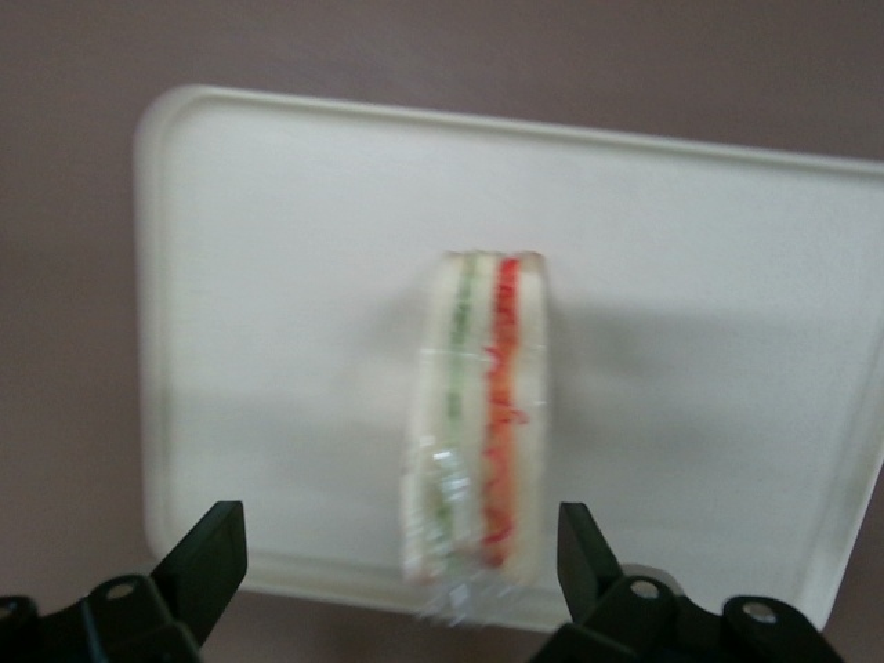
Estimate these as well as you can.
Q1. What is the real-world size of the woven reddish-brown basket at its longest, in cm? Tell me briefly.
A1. I can't tell, because I don't see any woven reddish-brown basket.

